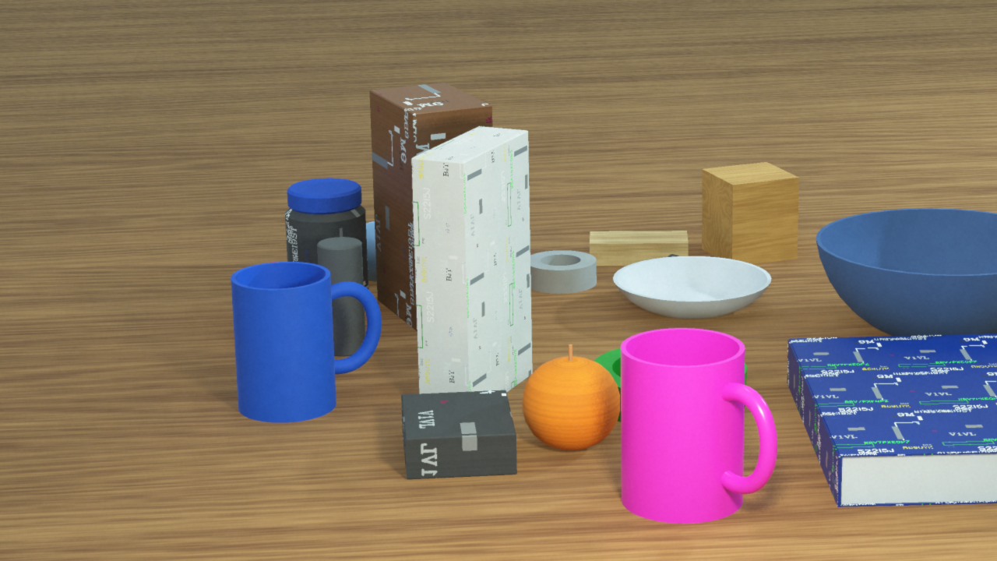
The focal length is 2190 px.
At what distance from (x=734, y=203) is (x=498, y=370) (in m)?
0.361

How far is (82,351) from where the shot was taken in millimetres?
1602

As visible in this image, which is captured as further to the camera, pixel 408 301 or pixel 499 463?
pixel 408 301

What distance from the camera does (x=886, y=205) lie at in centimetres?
195.1

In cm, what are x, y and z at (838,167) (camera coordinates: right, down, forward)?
(32.4, -10.8, 208.9)

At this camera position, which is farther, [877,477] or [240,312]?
[240,312]

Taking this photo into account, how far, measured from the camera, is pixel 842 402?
1371 mm

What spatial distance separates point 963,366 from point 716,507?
247 mm

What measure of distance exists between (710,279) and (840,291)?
0.505 ft

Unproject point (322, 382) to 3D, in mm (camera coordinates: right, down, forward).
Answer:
(-117, 68, 1457)

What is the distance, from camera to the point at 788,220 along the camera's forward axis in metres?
1.782

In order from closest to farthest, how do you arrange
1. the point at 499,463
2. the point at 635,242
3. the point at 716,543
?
the point at 716,543 < the point at 499,463 < the point at 635,242

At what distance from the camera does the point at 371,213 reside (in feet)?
6.439

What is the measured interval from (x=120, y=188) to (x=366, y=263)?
469 millimetres

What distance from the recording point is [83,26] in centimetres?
292.2

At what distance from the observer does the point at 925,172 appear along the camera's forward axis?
6.765 ft

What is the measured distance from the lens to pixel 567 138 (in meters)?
2.230

